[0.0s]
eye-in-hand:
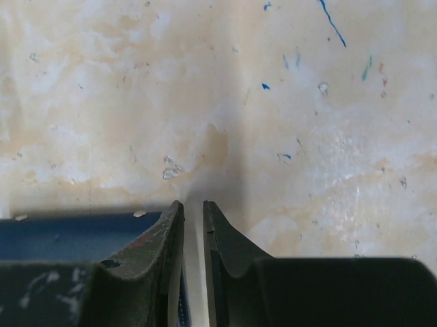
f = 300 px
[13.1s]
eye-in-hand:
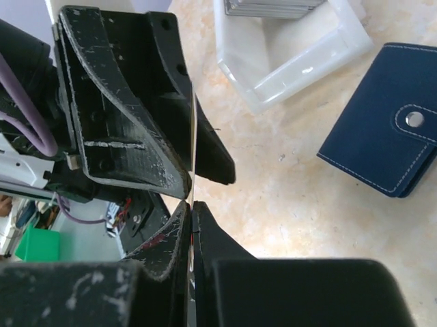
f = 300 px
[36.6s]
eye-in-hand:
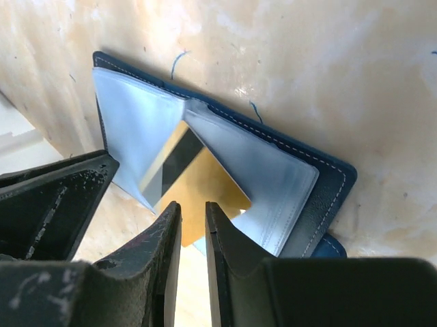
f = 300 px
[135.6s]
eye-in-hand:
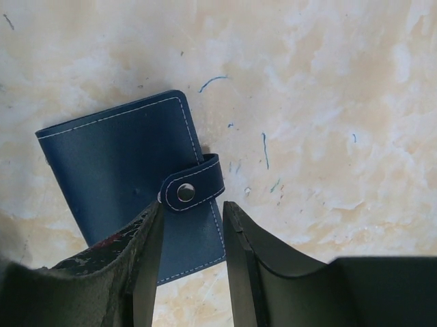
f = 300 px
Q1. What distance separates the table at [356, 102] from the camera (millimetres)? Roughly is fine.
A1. 201 millimeters

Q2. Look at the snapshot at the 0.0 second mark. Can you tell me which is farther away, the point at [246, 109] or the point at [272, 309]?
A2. The point at [246, 109]

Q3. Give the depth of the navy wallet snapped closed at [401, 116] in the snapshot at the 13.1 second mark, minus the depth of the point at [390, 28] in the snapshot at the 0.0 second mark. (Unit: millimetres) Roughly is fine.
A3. 66 millimeters

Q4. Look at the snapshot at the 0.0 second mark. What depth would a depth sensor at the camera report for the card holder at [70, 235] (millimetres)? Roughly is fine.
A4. 150 millimeters

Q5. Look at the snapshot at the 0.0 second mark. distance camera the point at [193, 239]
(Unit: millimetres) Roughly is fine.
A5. 156 millimeters

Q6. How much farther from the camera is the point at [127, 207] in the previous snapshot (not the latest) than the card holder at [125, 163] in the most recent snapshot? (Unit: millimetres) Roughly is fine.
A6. 93 millimeters

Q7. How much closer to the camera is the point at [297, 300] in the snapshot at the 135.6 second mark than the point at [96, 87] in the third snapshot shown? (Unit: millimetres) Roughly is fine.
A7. 123 millimeters

